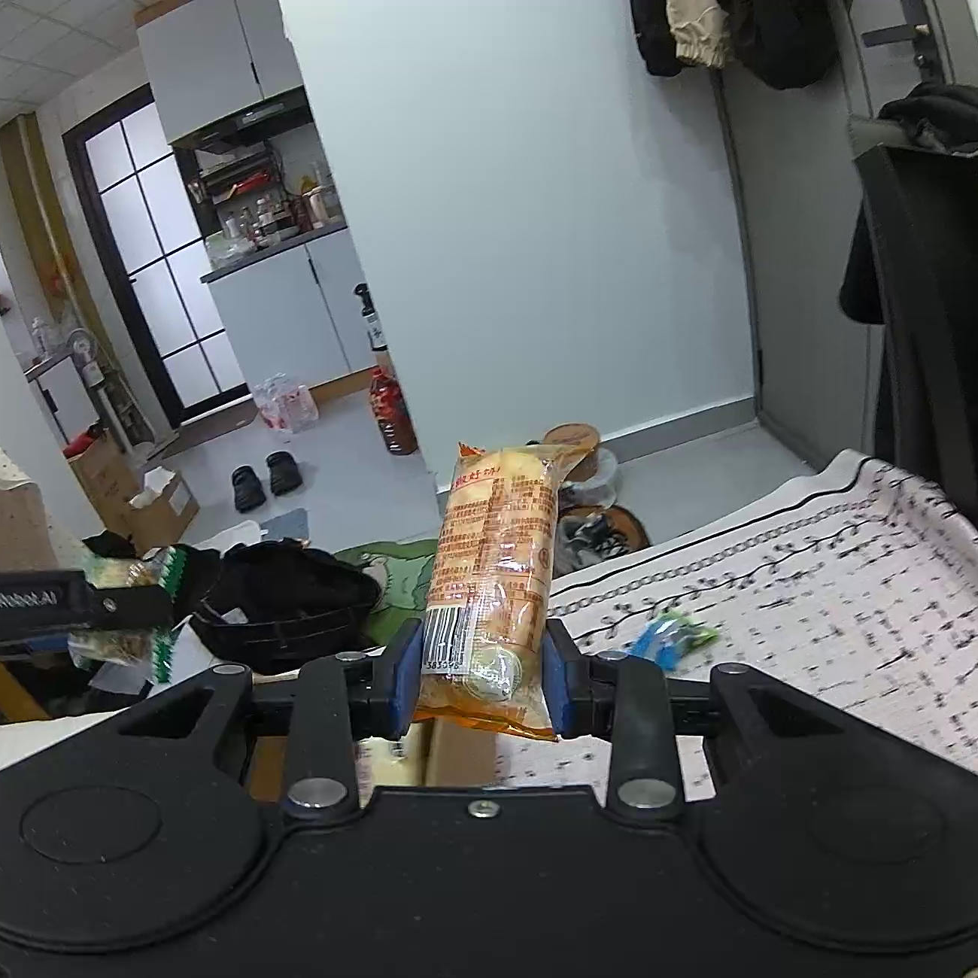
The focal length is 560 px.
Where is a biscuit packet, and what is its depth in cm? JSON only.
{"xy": [487, 602], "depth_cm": 13.4}
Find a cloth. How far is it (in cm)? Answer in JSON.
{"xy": [850, 585], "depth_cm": 36.1}
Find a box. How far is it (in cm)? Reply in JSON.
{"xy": [101, 470], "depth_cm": 159.4}
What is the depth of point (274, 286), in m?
2.21
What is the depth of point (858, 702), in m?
0.28
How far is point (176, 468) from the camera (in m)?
2.43
